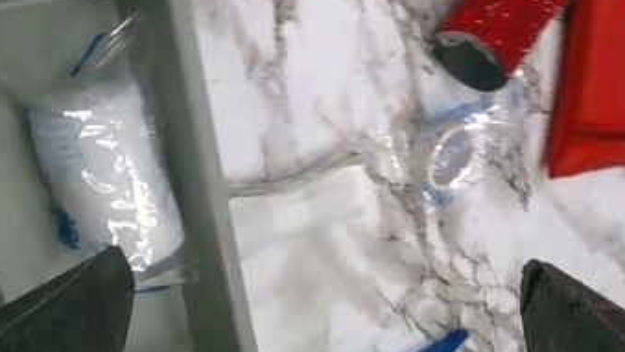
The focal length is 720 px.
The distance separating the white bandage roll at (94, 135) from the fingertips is eighty-nine millimetres.
